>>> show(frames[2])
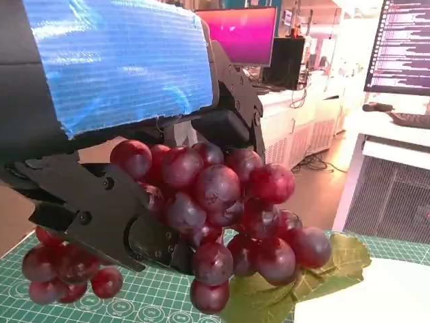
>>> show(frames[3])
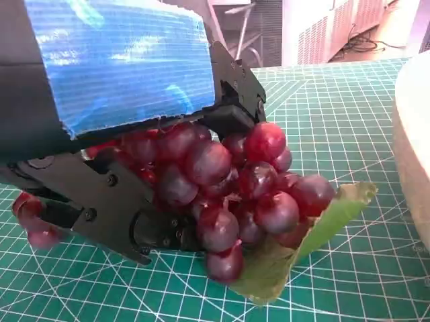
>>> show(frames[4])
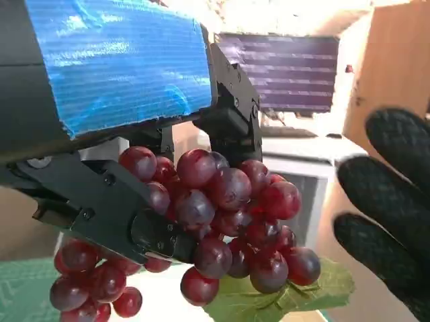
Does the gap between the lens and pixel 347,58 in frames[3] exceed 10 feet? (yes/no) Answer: no
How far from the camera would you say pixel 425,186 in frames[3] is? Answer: 0.3 feet
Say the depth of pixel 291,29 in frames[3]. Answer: 4.9 feet
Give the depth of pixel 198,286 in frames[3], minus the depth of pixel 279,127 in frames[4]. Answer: -4.4 feet
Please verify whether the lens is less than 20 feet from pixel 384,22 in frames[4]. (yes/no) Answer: yes
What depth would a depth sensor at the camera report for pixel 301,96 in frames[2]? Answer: 7.2 feet
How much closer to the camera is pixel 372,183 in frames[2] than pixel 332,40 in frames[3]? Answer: 2.1 feet
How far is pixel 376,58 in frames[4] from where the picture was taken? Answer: 11.3 feet
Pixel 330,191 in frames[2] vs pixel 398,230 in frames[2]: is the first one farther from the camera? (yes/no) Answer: yes
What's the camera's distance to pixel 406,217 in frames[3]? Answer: 0.5 feet
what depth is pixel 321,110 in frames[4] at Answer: 4.1 feet
